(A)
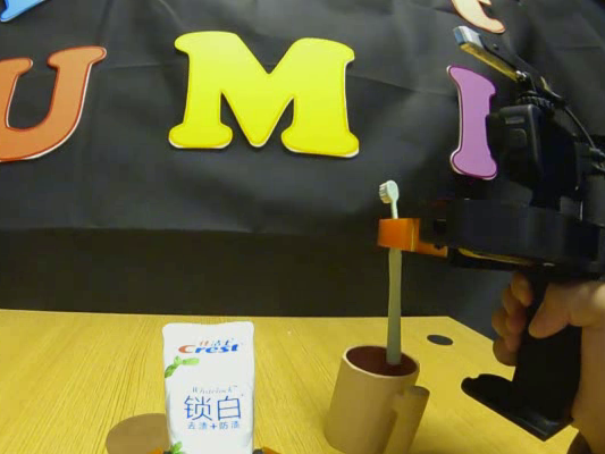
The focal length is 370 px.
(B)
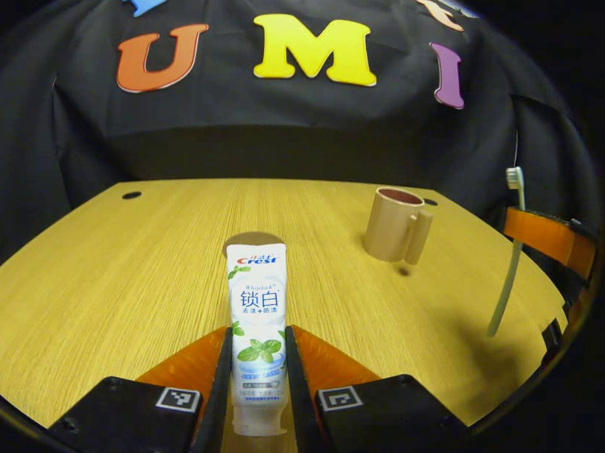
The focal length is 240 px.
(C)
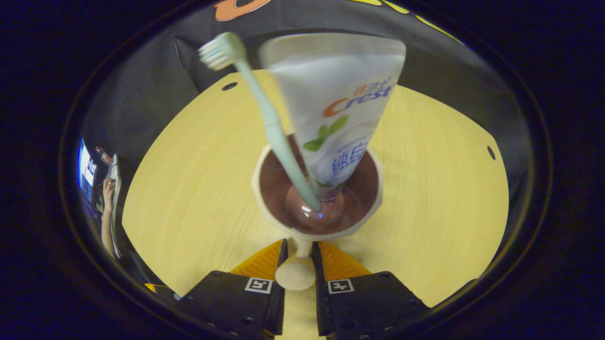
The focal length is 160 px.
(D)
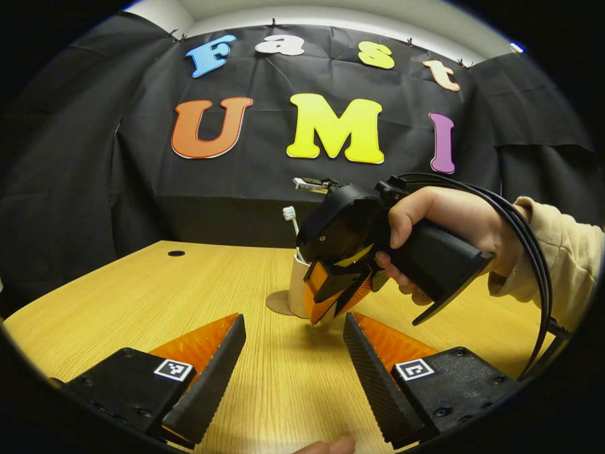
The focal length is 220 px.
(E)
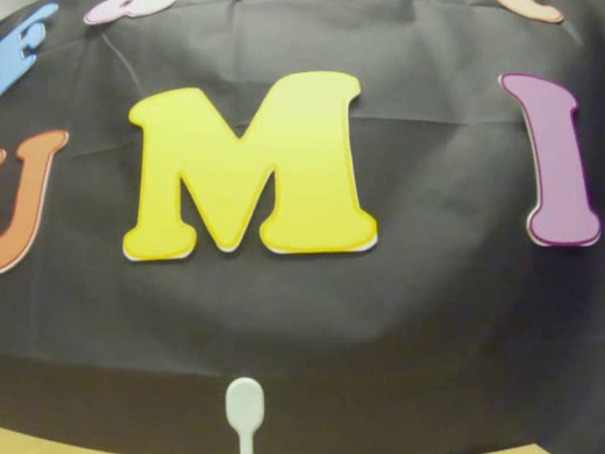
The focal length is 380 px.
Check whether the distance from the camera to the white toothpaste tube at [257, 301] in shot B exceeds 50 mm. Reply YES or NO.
YES

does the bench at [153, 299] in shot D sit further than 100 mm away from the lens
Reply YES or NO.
YES

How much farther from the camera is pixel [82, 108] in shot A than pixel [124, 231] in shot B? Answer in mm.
218

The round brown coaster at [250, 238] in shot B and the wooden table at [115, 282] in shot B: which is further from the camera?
round brown coaster

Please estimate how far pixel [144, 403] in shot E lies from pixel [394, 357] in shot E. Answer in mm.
355

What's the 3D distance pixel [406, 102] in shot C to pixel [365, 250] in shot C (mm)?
316

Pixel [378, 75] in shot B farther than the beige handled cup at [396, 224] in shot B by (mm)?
229

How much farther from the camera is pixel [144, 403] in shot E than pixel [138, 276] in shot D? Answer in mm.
80

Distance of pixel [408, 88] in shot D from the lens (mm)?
684

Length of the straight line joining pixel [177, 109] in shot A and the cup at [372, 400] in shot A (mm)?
602

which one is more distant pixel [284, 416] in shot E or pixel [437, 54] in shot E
pixel [437, 54] in shot E

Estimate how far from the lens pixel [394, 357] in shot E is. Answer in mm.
445

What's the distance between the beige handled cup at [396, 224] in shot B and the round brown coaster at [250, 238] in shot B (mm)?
219

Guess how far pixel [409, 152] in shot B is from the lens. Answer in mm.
675

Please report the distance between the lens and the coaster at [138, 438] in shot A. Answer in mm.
250

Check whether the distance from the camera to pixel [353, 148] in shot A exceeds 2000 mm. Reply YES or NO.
NO

